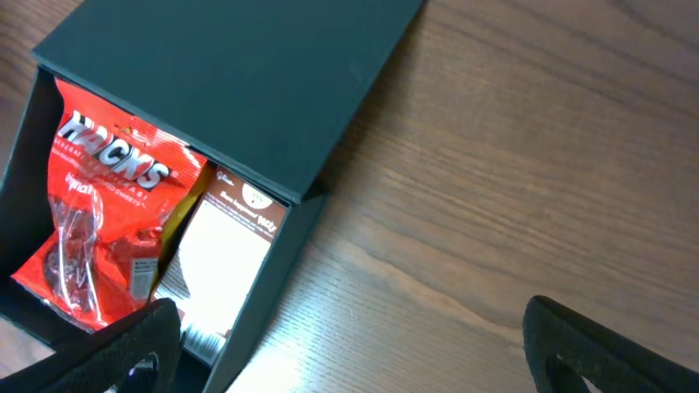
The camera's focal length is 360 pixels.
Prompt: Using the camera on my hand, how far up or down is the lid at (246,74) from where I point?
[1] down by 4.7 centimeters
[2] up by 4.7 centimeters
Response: 2

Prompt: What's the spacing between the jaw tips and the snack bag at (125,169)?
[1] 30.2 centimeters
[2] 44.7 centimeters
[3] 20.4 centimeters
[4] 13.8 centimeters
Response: 3

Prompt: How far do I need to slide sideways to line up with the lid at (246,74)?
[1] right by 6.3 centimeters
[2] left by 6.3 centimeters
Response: 2

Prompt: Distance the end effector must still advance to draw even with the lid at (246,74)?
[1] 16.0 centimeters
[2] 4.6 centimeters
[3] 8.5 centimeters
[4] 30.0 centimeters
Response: 1

